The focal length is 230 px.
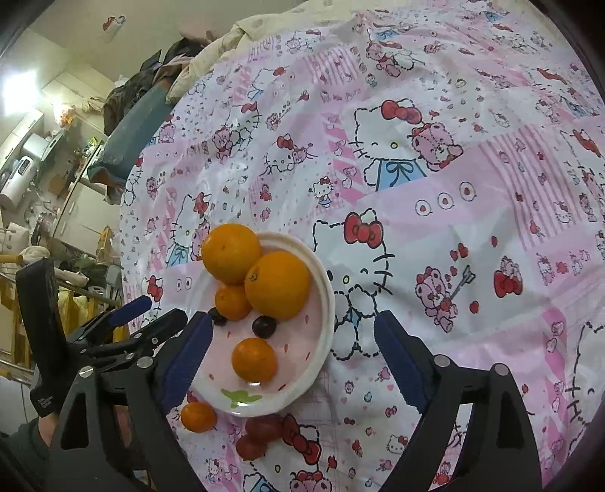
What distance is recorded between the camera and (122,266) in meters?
0.419

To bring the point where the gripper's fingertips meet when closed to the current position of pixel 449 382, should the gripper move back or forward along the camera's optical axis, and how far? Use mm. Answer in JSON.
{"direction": "back", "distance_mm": 73}

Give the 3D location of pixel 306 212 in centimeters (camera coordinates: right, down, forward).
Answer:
(1.5, -4.3, 25.0)

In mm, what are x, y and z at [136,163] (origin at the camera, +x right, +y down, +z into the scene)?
(-370, -208, 431)

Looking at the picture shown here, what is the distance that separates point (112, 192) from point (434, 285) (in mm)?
970

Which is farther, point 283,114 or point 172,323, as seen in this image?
point 283,114

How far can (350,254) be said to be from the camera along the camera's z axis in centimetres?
20.4

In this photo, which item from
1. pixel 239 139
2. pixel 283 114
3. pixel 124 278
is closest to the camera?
pixel 283 114

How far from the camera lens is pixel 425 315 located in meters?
0.155

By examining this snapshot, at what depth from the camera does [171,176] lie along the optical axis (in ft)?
1.320

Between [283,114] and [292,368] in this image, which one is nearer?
[292,368]

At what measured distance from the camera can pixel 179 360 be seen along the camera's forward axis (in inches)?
2.94

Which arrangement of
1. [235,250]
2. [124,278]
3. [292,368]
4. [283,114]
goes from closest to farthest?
[292,368], [235,250], [283,114], [124,278]

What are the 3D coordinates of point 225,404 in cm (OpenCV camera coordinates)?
(-6.7, 15.3, 19.1)

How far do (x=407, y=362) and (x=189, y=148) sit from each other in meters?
0.477

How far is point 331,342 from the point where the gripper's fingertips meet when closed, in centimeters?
6.1

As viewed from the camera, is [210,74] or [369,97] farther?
[210,74]

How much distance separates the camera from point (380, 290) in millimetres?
178

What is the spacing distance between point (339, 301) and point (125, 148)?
594 mm

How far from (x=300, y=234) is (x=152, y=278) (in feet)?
0.878

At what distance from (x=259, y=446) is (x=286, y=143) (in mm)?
359

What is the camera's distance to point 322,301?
0.197 meters

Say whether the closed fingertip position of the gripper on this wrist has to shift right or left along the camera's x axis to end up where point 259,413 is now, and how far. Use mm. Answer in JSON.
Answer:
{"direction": "left", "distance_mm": 31}

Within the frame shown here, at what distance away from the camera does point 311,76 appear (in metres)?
0.302

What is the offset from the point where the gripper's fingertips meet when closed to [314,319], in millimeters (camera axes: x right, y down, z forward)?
(19, 25, 78)

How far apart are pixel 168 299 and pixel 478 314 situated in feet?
1.243

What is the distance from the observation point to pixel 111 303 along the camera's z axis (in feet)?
3.798
